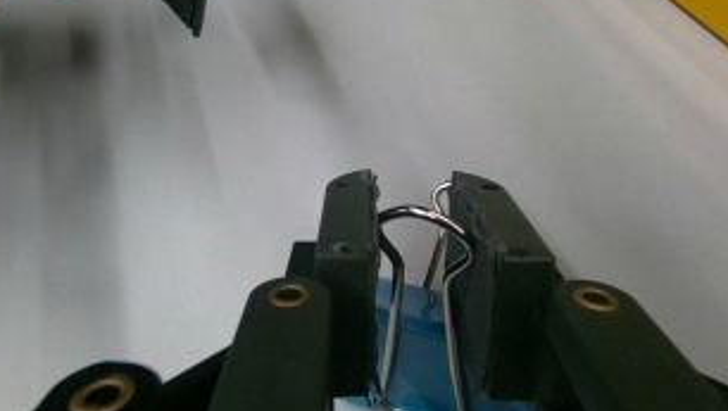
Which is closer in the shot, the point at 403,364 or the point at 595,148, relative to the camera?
the point at 403,364

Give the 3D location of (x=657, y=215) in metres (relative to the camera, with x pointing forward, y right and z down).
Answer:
(0.132, 0.075, 0.002)

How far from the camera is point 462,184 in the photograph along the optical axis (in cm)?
9.7

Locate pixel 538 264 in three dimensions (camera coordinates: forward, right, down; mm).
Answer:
(73, 24, 8)

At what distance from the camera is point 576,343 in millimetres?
62

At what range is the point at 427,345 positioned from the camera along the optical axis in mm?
92

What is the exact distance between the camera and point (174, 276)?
14.5cm

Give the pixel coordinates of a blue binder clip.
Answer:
(429, 383)

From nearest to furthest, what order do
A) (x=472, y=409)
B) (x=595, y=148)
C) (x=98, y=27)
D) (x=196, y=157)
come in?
(x=472, y=409) < (x=595, y=148) < (x=196, y=157) < (x=98, y=27)

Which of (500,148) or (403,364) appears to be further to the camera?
(500,148)

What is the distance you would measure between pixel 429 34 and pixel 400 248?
90 mm

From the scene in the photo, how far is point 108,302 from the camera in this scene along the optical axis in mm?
145

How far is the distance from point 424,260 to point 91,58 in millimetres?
167

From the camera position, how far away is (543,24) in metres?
0.173

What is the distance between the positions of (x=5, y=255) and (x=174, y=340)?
6.9cm

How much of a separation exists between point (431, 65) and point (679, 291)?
9.8cm

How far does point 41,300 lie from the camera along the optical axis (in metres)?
0.149

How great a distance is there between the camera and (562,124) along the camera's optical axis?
5.94 inches
